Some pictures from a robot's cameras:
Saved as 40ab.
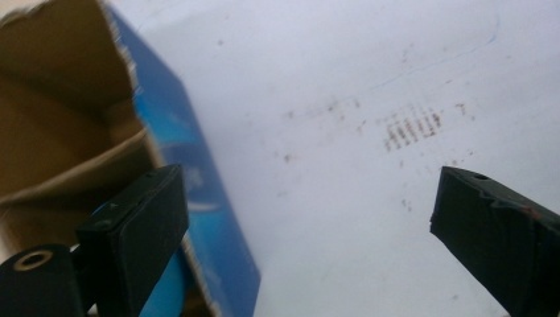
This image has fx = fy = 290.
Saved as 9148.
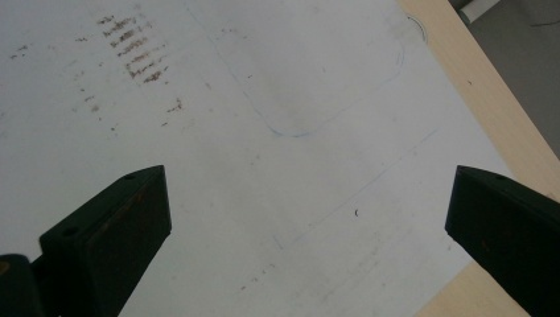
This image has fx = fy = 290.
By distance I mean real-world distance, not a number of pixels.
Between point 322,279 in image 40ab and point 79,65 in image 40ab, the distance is 0.317 m.
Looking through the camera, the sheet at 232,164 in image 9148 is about 0.255 m away.
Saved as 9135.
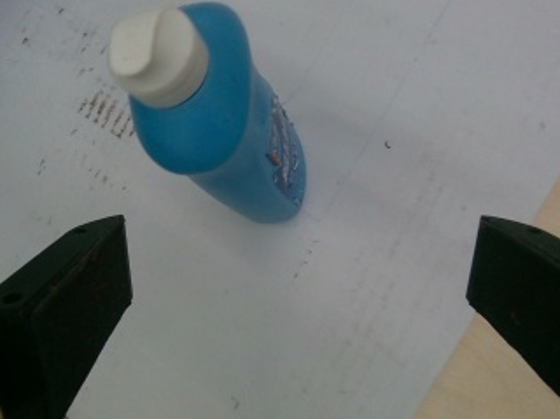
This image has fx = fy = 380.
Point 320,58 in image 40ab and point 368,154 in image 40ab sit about 0.125 m from each other.
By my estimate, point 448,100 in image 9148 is 0.310 m from the camera.
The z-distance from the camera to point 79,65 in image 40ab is 0.233 m.
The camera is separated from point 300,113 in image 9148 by 0.275 m.
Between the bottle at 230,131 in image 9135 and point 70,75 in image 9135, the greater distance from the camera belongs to point 70,75 in image 9135.
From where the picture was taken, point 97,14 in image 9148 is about 0.253 m away.
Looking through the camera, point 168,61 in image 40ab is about 0.334 m away.
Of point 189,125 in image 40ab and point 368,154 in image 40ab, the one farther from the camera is point 368,154 in image 40ab.
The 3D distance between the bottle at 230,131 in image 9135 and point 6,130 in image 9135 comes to 0.352 m.
